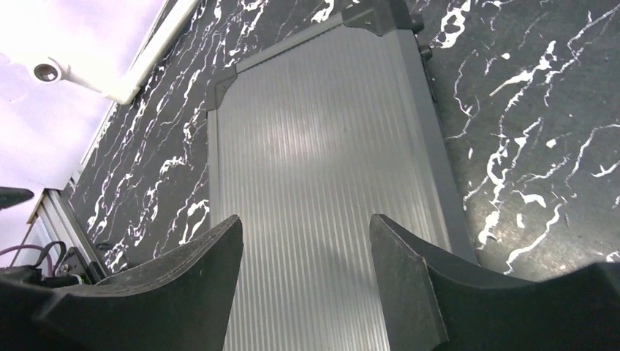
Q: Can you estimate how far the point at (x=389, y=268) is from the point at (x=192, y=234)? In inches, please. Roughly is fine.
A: 15 in
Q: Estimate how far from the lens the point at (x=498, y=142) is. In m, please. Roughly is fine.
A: 0.27 m
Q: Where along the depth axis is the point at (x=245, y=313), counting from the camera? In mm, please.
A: 251 mm
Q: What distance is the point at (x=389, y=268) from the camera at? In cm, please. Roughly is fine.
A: 11 cm
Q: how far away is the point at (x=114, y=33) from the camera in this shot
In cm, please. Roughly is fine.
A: 66 cm
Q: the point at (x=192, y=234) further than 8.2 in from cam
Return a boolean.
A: True
